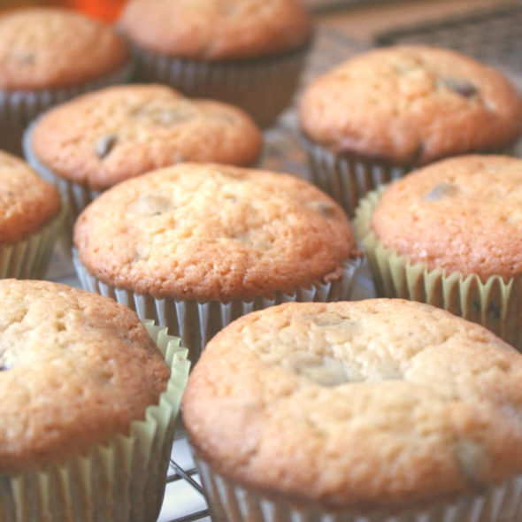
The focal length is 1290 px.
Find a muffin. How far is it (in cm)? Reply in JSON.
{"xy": [214, 246], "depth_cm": 30.1}
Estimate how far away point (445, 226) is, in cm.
31.1
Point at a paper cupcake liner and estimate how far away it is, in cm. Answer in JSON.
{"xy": [213, 312], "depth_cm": 29.9}
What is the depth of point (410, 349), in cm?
26.1
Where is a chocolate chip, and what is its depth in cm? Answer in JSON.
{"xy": [460, 87], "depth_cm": 37.4}
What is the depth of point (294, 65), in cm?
44.8
